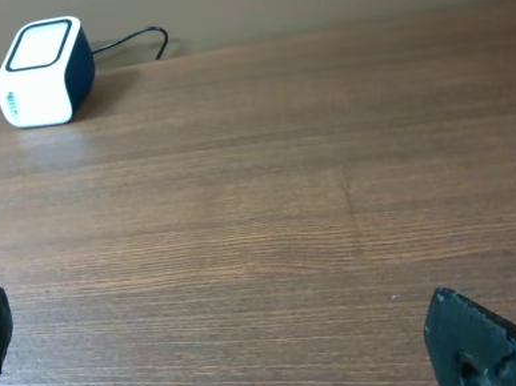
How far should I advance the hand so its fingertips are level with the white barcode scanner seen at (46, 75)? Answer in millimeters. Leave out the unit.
393

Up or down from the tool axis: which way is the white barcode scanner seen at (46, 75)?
down

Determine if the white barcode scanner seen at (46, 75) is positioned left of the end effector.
Yep

